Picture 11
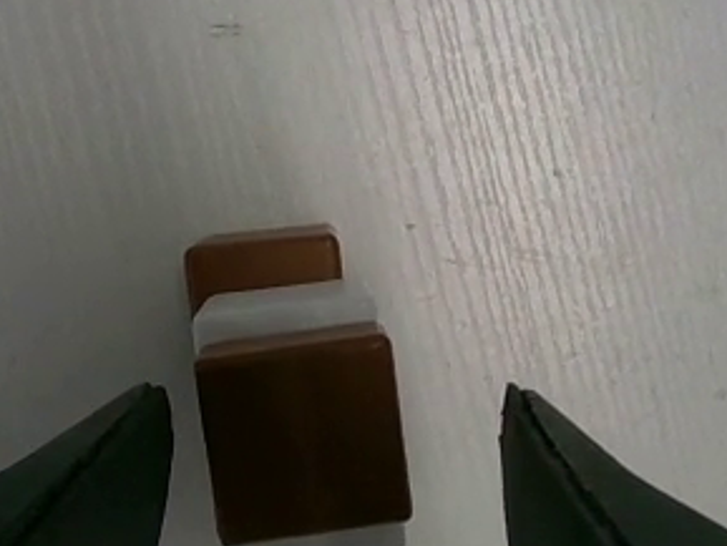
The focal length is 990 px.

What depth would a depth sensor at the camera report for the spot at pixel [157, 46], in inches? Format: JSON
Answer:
{"result_in": 8.3}
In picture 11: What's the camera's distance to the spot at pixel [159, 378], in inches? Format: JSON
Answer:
{"result_in": 8.6}
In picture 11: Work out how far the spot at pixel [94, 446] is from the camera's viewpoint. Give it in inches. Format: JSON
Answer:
{"result_in": 4.6}
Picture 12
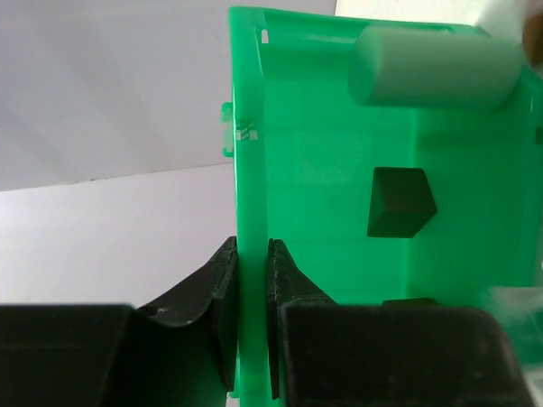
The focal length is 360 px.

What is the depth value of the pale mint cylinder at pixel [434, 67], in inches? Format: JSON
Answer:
{"result_in": 5.5}
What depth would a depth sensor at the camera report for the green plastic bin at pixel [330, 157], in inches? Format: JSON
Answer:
{"result_in": 8.2}
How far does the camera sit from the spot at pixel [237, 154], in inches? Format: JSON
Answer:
{"result_in": 4.6}
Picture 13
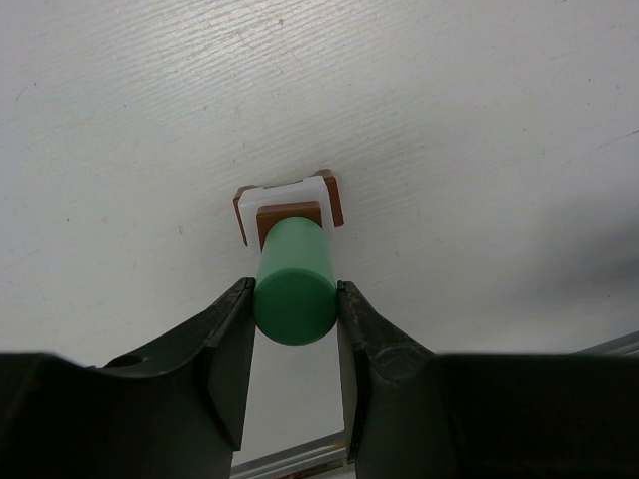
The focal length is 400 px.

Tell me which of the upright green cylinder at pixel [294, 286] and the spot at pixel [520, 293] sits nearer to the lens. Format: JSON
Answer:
{"result": "upright green cylinder at pixel [294, 286]"}
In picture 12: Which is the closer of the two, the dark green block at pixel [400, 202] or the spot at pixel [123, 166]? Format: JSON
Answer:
{"result": "dark green block at pixel [400, 202]"}
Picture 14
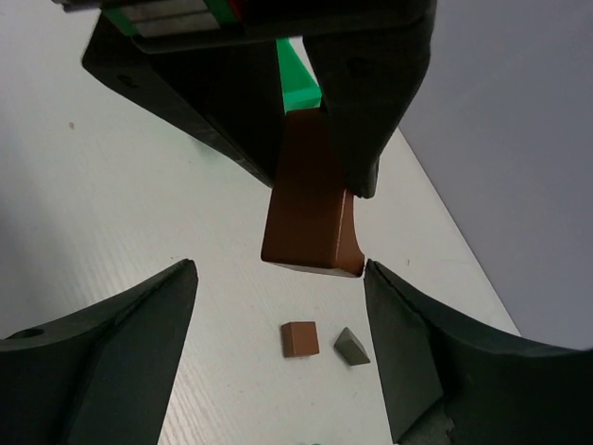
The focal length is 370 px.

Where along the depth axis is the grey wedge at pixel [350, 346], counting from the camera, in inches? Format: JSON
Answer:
{"result_in": 14.1}
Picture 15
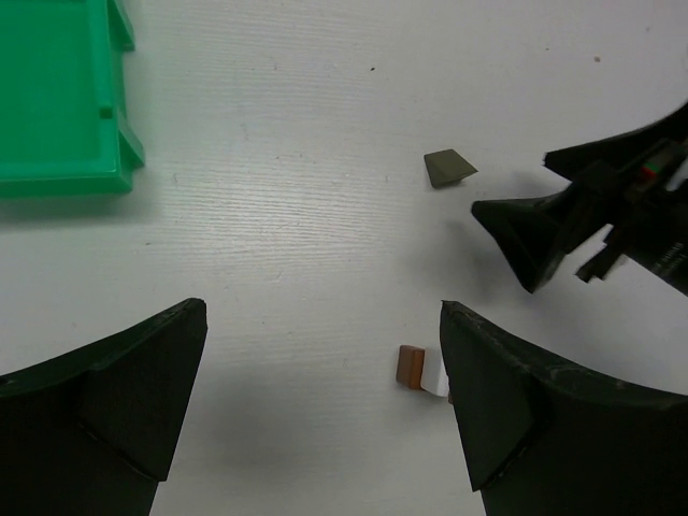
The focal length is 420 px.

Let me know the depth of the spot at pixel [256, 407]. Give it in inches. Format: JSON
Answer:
{"result_in": 12.4}
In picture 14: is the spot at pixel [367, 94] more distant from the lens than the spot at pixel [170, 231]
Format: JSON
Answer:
{"result": false}
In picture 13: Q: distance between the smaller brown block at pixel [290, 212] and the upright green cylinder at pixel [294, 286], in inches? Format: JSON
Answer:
{"result_in": 2.4}
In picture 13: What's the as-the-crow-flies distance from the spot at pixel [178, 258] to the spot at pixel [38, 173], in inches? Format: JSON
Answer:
{"result_in": 3.8}
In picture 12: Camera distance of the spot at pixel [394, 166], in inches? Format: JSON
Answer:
{"result_in": 8.3}
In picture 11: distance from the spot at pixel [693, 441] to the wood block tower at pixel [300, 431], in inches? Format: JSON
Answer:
{"result_in": 4.7}
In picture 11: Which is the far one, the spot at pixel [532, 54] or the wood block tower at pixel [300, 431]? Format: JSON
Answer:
{"result": "spot at pixel [532, 54]"}
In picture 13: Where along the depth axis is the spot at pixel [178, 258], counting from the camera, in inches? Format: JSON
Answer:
{"result_in": 10.4}
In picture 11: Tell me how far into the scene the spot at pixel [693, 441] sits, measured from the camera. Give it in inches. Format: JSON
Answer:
{"result_in": 9.0}
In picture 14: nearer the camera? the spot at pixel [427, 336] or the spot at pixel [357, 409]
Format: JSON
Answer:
{"result": "spot at pixel [427, 336]"}
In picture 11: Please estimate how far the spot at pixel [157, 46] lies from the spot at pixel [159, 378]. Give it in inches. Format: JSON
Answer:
{"result_in": 2.8}
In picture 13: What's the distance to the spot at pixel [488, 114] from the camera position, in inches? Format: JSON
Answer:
{"result_in": 9.7}
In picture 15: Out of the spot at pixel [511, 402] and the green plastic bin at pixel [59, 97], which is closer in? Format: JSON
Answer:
{"result": "spot at pixel [511, 402]"}
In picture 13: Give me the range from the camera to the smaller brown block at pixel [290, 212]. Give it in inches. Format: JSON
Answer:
{"result_in": 7.3}
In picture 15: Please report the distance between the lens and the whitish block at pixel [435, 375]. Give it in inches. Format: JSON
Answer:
{"result_in": 11.5}
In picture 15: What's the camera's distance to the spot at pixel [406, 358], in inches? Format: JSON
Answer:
{"result_in": 12.9}
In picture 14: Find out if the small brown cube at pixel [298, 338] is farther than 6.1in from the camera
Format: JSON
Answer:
{"result": true}
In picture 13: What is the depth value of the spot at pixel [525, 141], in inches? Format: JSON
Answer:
{"result_in": 10.0}
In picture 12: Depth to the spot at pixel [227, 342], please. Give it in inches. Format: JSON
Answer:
{"result_in": 3.7}
